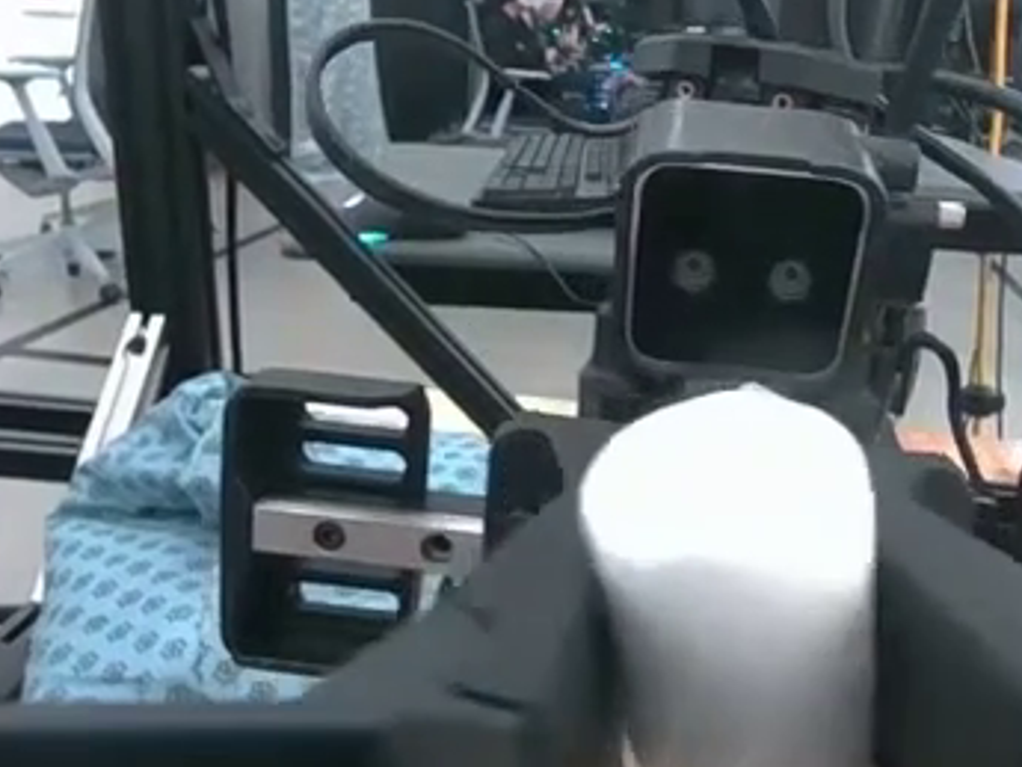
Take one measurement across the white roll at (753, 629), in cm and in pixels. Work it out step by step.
Physical size ≈ 2.2 cm
Endpoints: (614, 629), (872, 629)
Apparent size = 872 - 614 = 258 px
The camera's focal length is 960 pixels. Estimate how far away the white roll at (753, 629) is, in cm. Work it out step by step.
Depth = focal length * physical size / apparent size = 960 * 2.2 / 258 = 8.2 cm
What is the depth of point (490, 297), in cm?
85.0
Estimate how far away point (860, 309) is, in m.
0.182
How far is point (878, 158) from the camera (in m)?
0.184
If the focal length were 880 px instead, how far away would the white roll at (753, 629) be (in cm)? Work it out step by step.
Depth = focal length * physical size / apparent size = 880 * 2.2 / 258 = 7.5 cm
